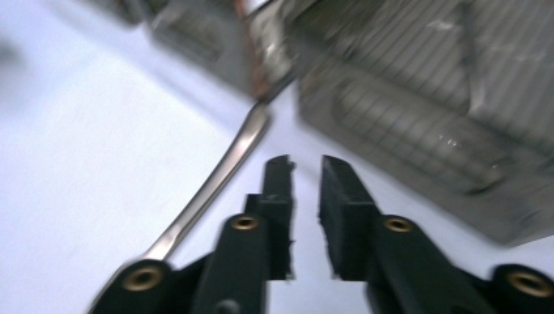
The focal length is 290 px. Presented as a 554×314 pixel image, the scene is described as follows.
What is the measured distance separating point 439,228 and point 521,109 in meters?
0.11

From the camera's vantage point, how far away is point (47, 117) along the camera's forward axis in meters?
0.24

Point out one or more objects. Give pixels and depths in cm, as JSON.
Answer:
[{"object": "knife handle", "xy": [216, 182], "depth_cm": 18.8}]

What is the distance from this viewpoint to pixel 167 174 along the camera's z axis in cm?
19.7

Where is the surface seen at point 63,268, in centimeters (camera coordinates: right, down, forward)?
(-12.9, 6.8, 17.1)

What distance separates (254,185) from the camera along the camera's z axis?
18.6 cm

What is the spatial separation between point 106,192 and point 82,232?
0.03 metres

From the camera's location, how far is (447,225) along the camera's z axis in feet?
0.54

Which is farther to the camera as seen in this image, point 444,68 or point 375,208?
point 444,68

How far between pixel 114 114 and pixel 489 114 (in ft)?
0.93

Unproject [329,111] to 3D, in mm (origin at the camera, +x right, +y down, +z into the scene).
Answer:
(32, -27, 169)

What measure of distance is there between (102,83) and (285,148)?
0.588 ft

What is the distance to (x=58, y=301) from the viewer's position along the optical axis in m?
0.16

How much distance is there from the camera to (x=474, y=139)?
116 millimetres

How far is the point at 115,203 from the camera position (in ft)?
0.62

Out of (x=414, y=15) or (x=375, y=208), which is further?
(x=414, y=15)

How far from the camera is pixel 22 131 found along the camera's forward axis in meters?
0.23

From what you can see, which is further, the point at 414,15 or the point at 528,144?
the point at 414,15
